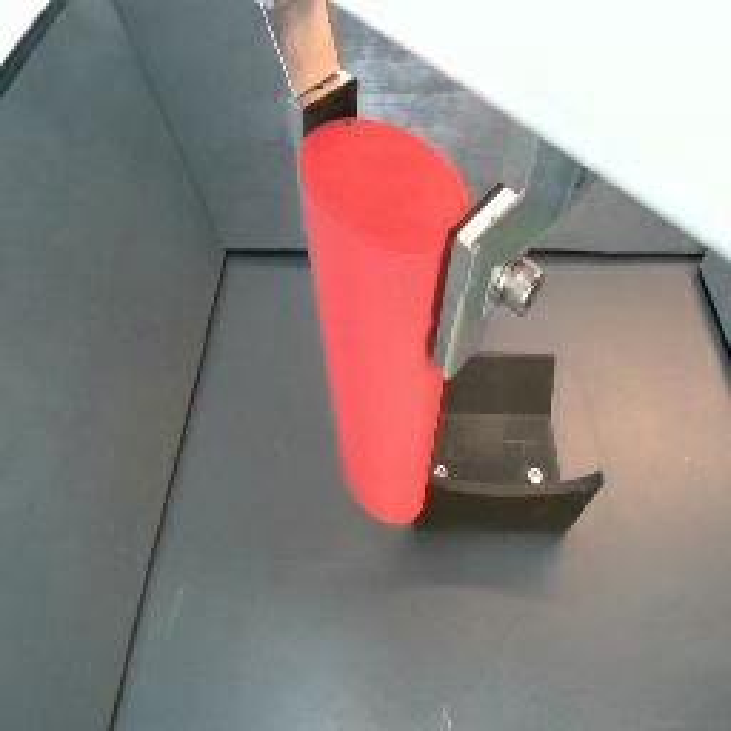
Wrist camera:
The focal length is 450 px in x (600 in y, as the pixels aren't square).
The distance from the camera to the tall red oval peg seen at x=381, y=344 is 14.5 centimetres.
Point x=169, y=486 lies at roughly 38.6 centimetres from the camera.
Measured from the camera, point x=104, y=301 is 37.3 centimetres away.
Relative to the camera, point x=441, y=249 sits at a depth of 12.2 centimetres.
